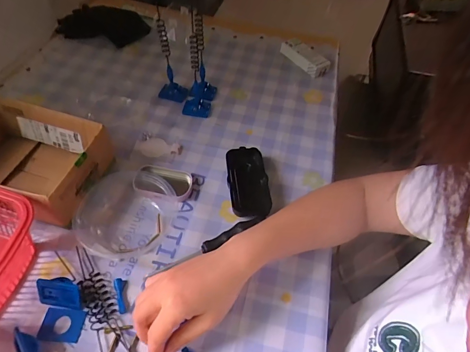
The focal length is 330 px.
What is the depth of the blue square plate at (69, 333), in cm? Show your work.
Edges: (41, 324), (83, 324)
True span ≈ 4.5 cm
Span in pixels = 83 - 41 = 42 px
Distance from the camera = focal length · true span / span in pixels = 330 · 4.5 / 42 = 35.4 cm
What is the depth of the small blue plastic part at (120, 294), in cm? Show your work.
Edges: (120, 278), (120, 313)
True span ≈ 4.0 cm
Span in pixels = 313 - 278 = 35 px
Distance from the camera = focal length · true span / span in pixels = 330 · 4.0 / 35 = 37.7 cm
